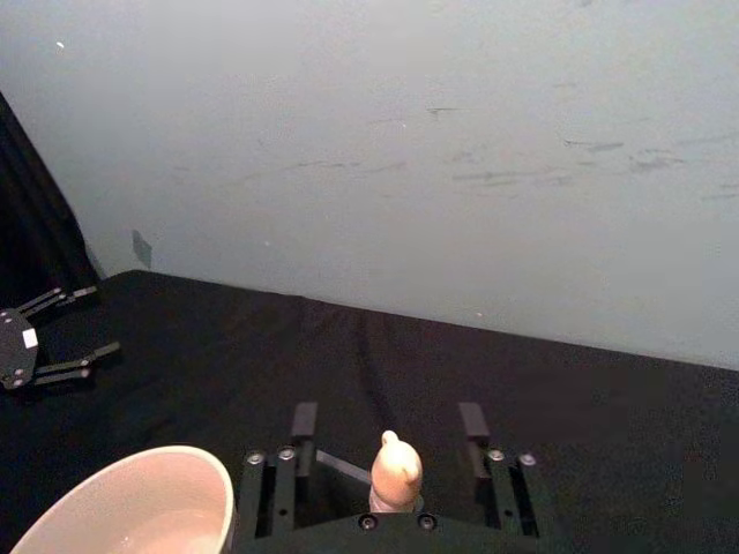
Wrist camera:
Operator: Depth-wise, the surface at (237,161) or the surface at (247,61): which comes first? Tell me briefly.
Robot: The closer one is the surface at (247,61).
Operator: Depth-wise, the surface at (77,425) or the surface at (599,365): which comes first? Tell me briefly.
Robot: The closer one is the surface at (599,365).
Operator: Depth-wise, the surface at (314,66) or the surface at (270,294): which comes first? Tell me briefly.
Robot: The closer one is the surface at (314,66).
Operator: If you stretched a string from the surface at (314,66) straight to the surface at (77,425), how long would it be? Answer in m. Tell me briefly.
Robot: I get 0.439 metres.
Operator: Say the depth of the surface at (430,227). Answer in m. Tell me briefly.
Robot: Somewhere near 0.453 metres.
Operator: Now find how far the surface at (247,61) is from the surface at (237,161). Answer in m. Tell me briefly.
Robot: ~0.124 metres
